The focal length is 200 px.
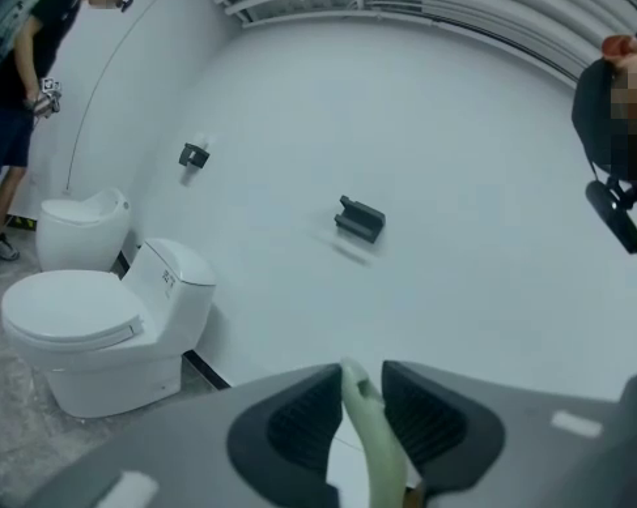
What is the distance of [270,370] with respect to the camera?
81.4 cm

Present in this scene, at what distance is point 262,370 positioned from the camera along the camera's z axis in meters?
0.829

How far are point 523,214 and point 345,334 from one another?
2.884 ft

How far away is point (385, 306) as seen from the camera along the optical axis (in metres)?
0.680

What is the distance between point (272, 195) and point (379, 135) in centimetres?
56.1

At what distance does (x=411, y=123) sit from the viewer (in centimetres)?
73.9

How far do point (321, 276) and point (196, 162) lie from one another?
43.60 inches

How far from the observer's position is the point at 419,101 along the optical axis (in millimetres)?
741

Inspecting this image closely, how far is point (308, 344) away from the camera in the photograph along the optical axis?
0.766 meters

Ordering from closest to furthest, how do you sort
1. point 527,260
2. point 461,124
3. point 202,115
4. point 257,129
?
point 527,260 < point 461,124 < point 257,129 < point 202,115

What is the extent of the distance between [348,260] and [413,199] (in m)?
0.356

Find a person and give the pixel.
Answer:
(32,77)

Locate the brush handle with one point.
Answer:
(370, 468)

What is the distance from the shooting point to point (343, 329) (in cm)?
72.3

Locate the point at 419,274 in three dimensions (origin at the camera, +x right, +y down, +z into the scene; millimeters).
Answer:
(366, 75, 652)

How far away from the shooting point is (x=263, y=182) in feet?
3.145

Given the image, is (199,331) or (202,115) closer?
(199,331)

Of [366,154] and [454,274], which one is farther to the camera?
[366,154]

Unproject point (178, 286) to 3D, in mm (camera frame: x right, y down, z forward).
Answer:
(-492, 106, 634)
